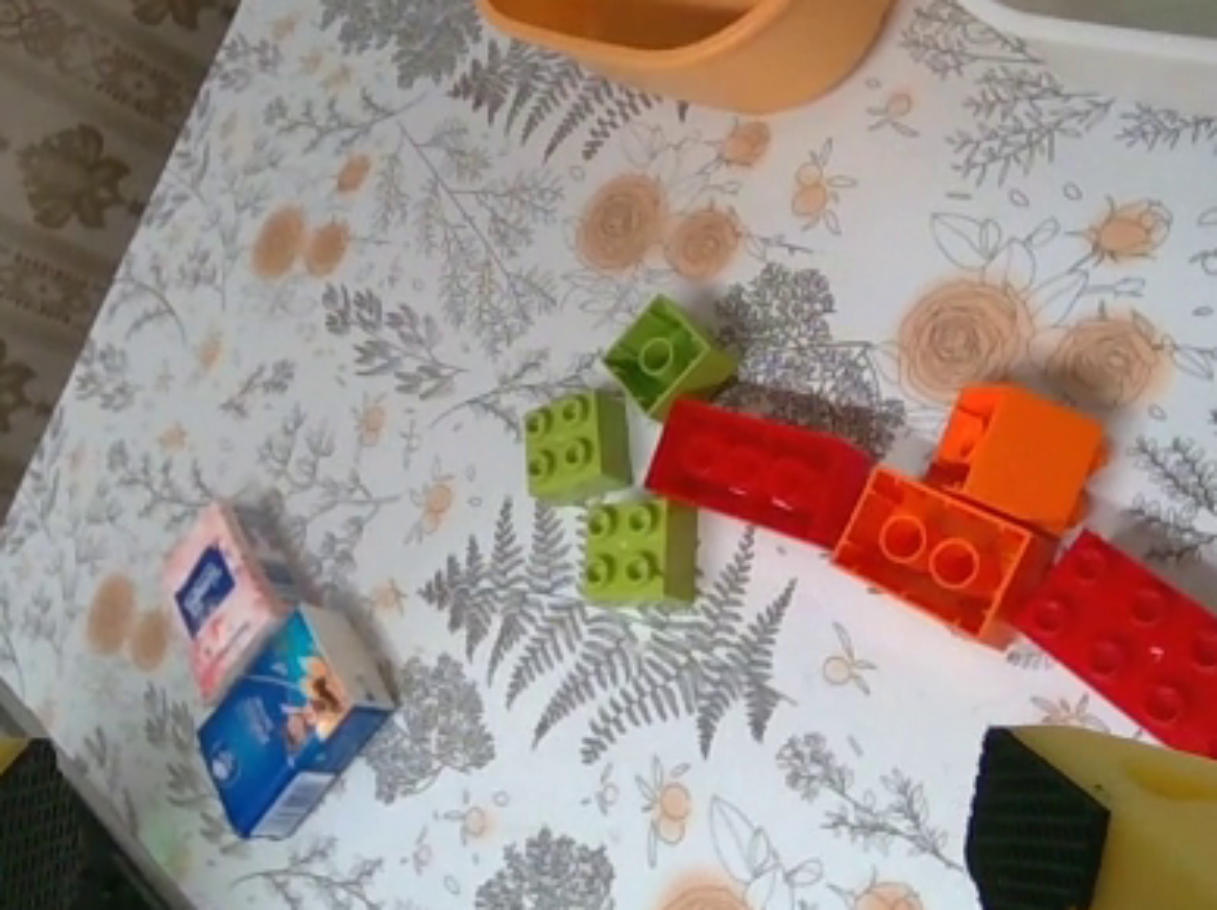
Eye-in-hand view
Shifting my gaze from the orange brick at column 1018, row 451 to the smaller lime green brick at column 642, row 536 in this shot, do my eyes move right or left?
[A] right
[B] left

[B]

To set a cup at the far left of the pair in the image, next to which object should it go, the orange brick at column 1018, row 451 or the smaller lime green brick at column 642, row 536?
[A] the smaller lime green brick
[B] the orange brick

[A]

